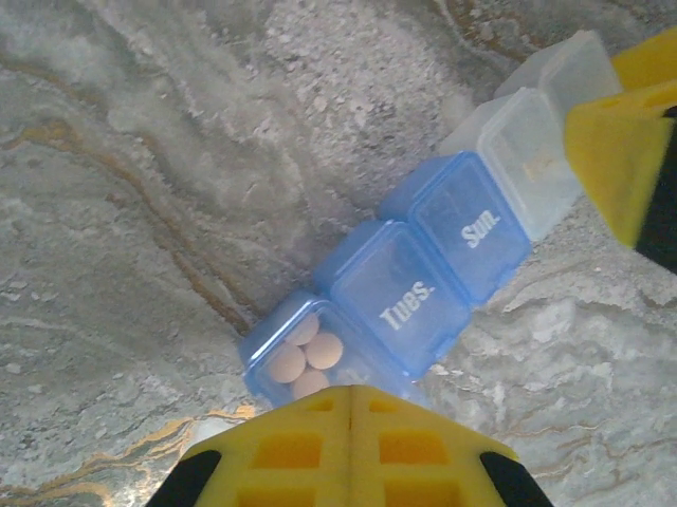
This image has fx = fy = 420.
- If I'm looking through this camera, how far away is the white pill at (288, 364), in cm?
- 9.9 cm
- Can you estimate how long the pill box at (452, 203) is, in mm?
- 42 mm
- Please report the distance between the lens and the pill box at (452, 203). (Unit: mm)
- 113 mm
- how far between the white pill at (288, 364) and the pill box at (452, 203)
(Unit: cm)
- 6.0 cm
